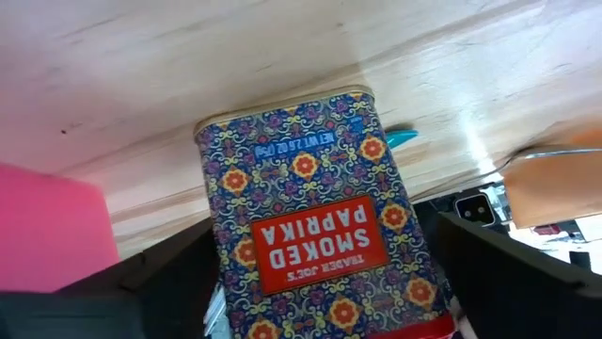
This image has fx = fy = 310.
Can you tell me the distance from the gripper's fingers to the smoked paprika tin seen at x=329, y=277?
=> 1.1 inches away.
